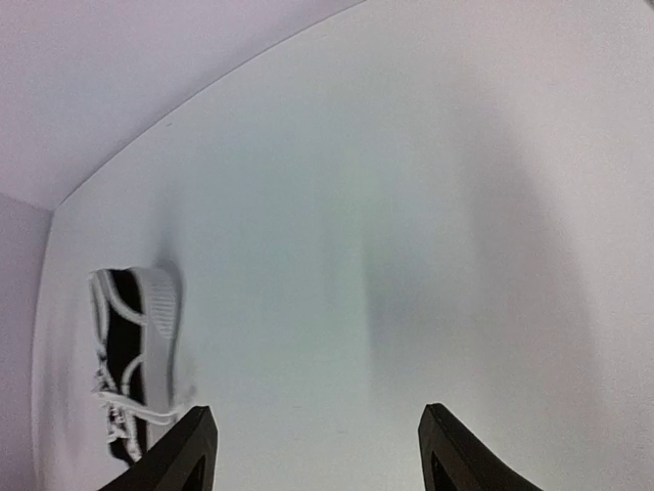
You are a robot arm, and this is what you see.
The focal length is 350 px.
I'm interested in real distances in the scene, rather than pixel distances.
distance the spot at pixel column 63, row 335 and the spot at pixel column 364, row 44 About 63.2 cm.
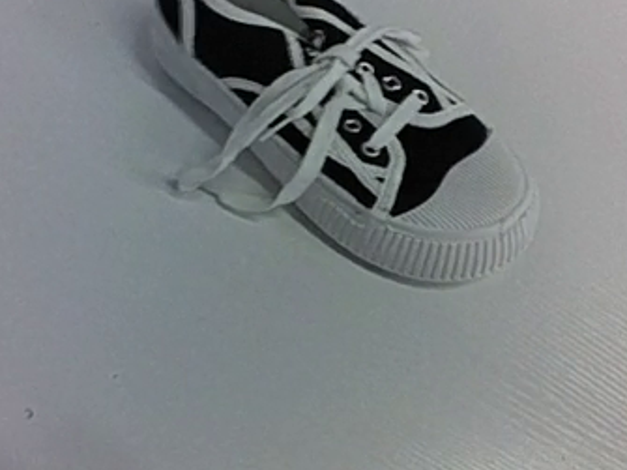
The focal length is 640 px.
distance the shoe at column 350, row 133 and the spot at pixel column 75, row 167 About 15.4 cm.
